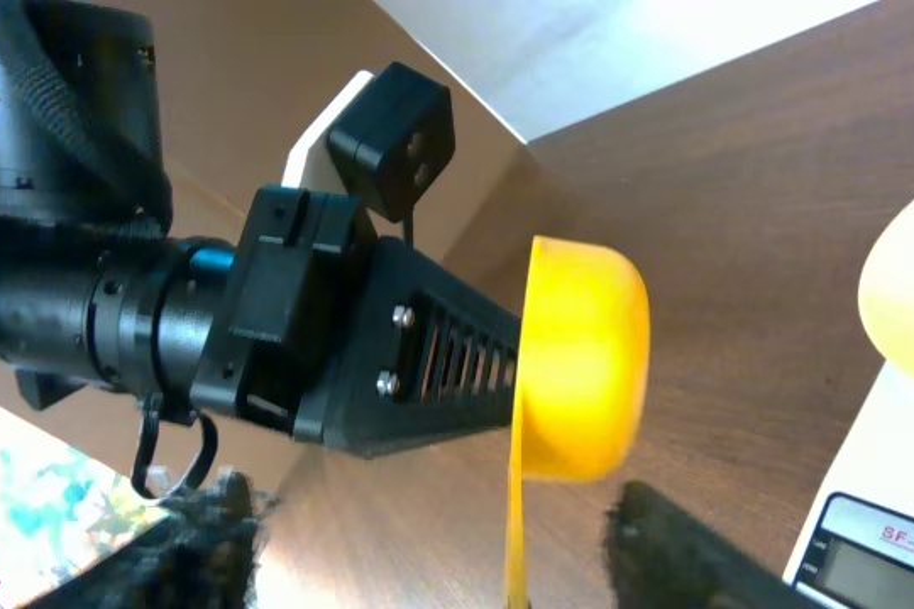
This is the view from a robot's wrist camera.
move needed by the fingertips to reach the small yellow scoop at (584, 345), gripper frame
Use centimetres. Right 3.2 centimetres, up 1.3 centimetres, forward 3.4 centimetres.
